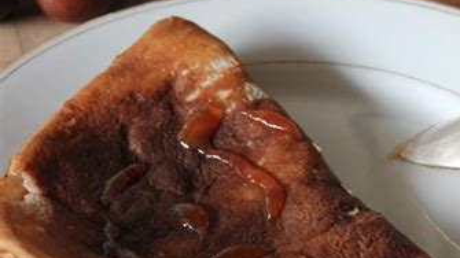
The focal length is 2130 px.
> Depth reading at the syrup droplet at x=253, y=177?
Maybe 55.3 cm.
